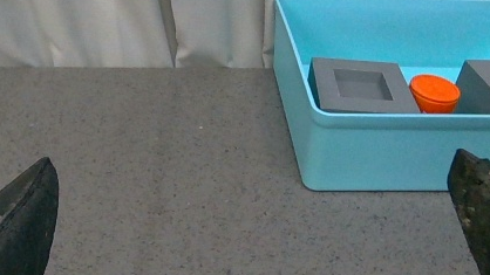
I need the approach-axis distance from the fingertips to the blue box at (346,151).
Approx. 0.248 meters.
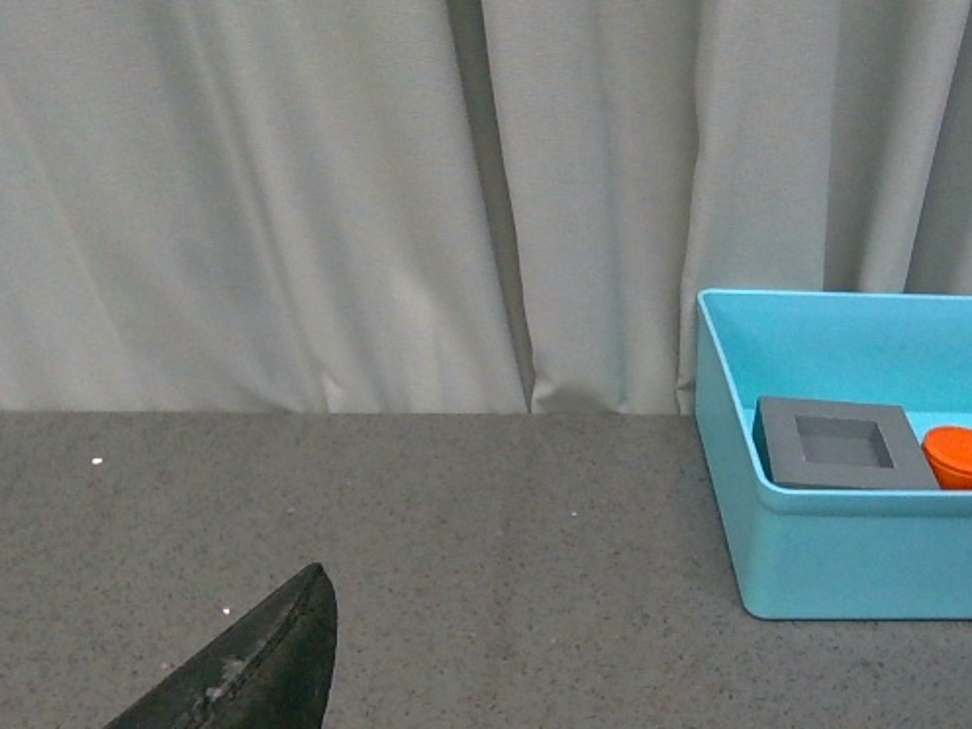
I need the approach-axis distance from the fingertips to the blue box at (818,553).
Approx. 0.249 meters.
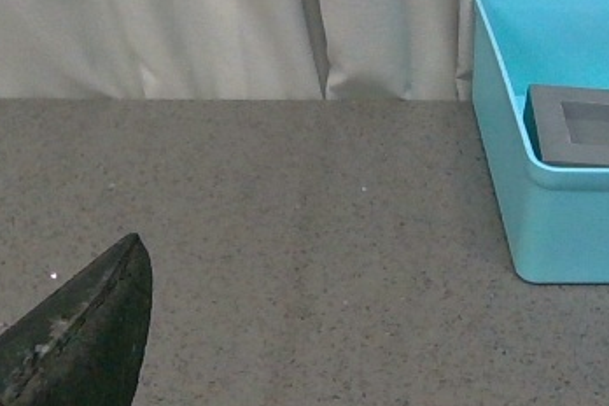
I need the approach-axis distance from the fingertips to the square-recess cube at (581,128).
Approx. 0.327 meters.
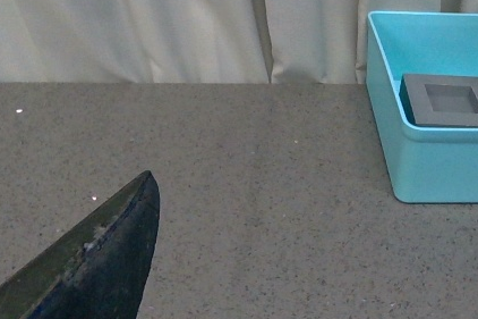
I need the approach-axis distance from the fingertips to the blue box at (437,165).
Approx. 0.248 meters.
